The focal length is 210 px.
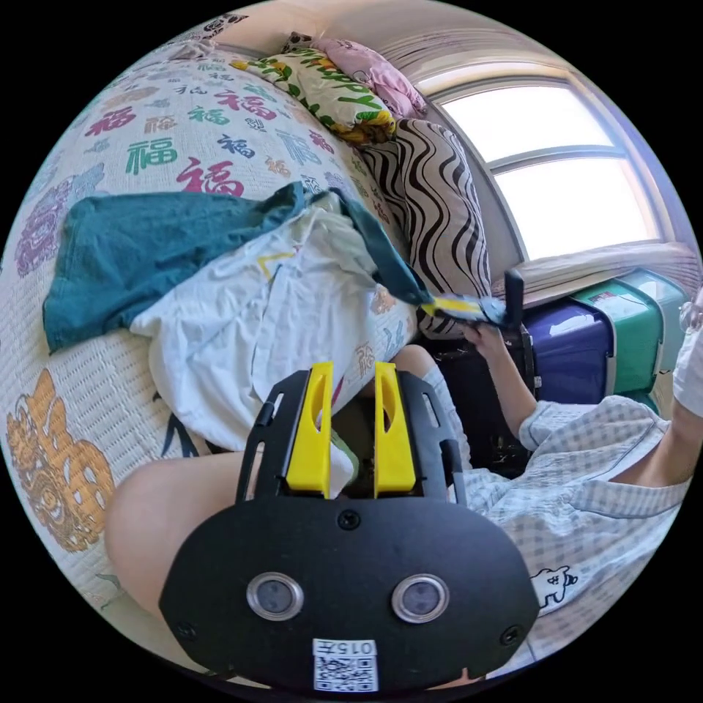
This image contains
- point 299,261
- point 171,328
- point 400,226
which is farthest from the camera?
point 400,226

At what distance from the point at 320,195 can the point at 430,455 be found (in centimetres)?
47.2

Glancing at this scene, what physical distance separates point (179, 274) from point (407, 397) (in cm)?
26.0

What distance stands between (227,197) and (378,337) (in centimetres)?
40.4

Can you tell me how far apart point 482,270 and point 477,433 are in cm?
66.6

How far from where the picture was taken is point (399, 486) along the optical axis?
0.196 feet

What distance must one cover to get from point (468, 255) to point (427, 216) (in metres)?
0.207

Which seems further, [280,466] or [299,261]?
[299,261]

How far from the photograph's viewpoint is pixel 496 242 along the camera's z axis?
881 millimetres

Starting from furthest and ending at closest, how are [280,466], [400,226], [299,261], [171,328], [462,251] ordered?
[400,226] → [462,251] → [299,261] → [171,328] → [280,466]

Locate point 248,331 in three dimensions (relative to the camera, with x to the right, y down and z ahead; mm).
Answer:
(-133, -34, 235)

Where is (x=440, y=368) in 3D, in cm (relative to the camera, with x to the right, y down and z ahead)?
(32.8, 4.0, 74.5)

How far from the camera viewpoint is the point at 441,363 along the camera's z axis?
73.7 centimetres

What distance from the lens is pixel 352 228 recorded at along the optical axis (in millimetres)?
358

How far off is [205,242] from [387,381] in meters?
0.271

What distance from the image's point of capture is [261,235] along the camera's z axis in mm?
253

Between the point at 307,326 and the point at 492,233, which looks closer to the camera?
the point at 307,326

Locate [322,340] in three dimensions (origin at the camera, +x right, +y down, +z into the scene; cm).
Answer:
(-5.3, -2.8, 33.1)

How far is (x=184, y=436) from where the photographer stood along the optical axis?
0.522 ft

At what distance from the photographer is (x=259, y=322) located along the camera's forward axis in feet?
0.814

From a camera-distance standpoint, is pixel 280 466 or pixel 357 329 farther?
pixel 357 329

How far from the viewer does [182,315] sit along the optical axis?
0.168 meters

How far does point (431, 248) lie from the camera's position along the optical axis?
62.8 centimetres
